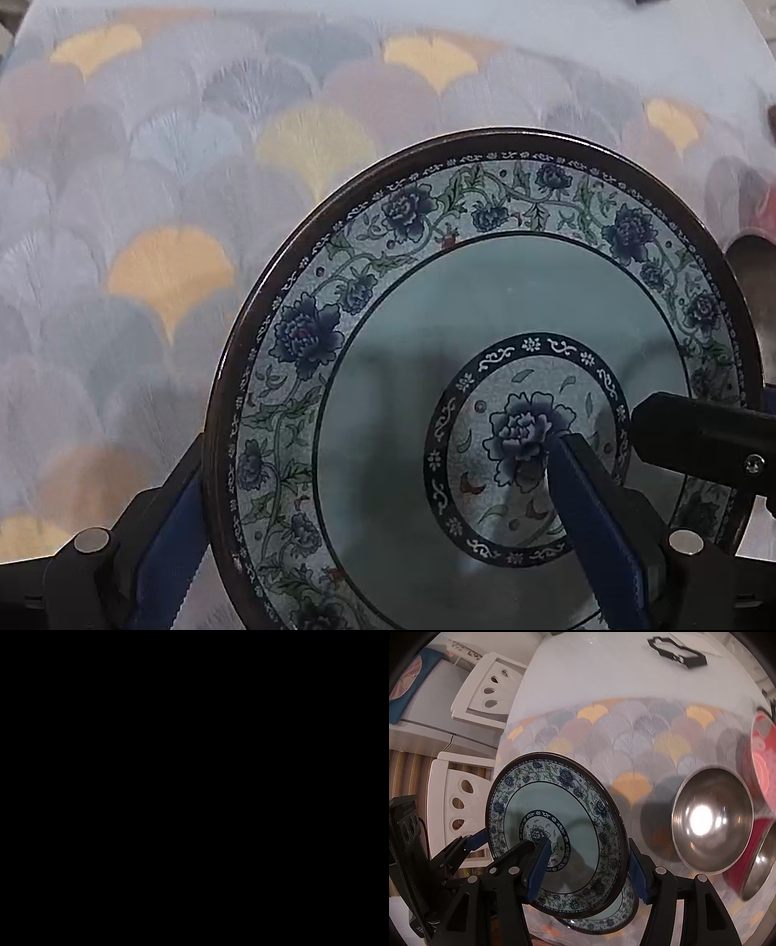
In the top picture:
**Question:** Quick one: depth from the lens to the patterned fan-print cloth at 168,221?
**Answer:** Maybe 19.8 cm.

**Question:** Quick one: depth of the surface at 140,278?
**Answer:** Maybe 19.1 cm.

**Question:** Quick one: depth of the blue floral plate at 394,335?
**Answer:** Maybe 11.6 cm.

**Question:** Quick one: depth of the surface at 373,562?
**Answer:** Maybe 11.1 cm.

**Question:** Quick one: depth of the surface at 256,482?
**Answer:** Maybe 10.3 cm.

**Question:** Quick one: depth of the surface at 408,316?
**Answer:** Maybe 11.7 cm.

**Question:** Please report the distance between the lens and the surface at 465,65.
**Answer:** That's 25.8 cm.

